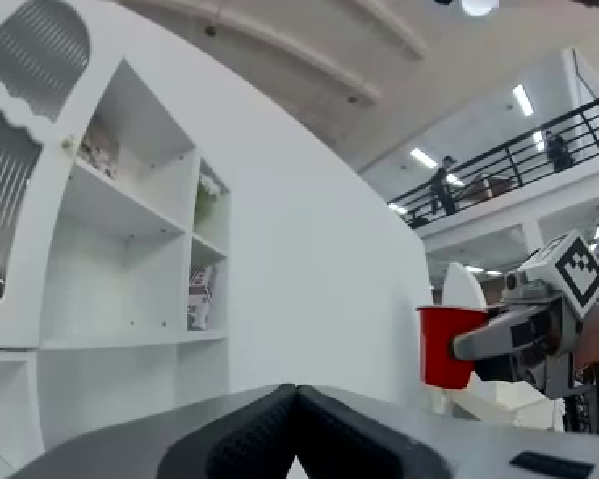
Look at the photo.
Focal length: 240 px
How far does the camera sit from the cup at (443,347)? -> I'd say 7.6 in.
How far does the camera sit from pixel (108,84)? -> I'd say 19.6 in.
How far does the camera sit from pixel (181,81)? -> I'd say 50.5 in.
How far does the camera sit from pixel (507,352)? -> I'd say 6.3 in.
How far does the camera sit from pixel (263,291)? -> I'd say 44.6 in.
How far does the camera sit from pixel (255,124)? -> I'd say 61.6 in.
